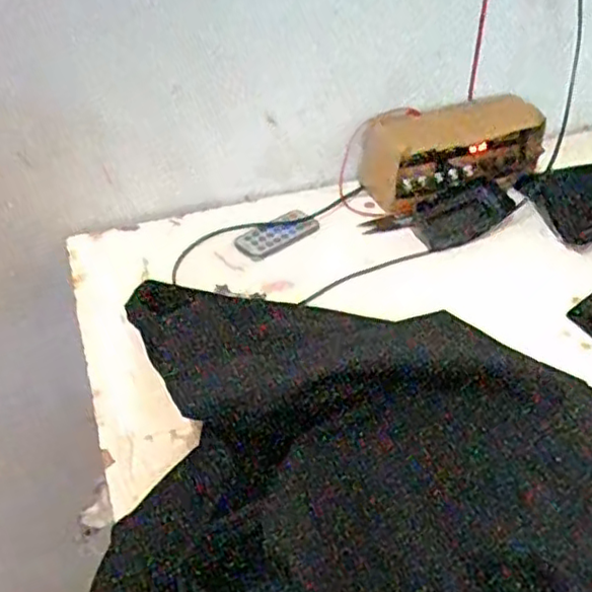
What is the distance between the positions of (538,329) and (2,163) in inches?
19.00

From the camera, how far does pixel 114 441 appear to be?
0.497 m

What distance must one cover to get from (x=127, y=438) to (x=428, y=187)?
0.373 m

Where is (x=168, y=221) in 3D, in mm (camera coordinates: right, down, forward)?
(-126, -74, 668)

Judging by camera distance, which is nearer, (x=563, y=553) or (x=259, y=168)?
(x=563, y=553)

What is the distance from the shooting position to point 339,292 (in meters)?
0.604

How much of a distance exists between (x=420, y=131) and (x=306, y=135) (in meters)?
0.119

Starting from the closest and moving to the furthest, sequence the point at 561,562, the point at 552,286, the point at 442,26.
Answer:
the point at 561,562, the point at 552,286, the point at 442,26

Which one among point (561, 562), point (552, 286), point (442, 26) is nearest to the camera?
point (561, 562)

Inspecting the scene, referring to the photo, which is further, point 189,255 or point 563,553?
point 189,255

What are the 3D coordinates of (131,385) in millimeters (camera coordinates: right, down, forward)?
(-128, 69, 525)

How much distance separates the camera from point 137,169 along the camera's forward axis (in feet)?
2.183

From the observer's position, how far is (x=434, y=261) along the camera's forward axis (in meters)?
0.625

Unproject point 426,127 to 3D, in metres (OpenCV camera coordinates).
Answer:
(0.133, -0.173, 0.696)

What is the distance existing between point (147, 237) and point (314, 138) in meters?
0.193

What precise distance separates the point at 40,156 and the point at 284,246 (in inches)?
9.07

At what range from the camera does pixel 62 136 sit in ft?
1.798

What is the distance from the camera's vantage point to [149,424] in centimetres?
49.9

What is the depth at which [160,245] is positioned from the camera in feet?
2.143

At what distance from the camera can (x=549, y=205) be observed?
2.164 ft

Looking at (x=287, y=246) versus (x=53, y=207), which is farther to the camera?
(x=53, y=207)

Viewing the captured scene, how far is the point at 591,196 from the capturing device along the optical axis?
0.649m

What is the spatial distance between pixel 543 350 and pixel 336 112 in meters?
0.295
